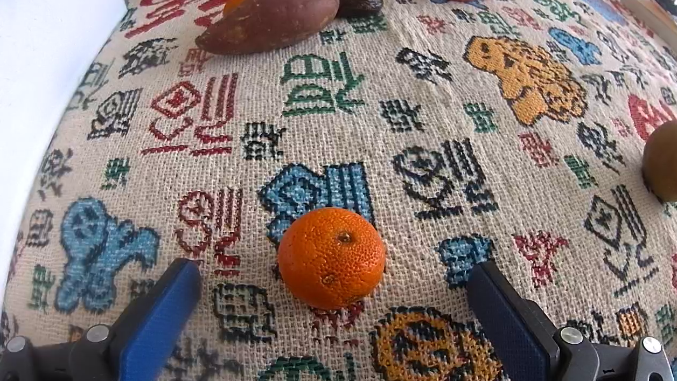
1. The sweet potato at 288,12 or the small orange mandarin at 330,253: which one is farther away from the camera?
sweet potato
2. What's the actual width across the small orange mandarin at 330,253 in centimetres? Roughly is fine.
3
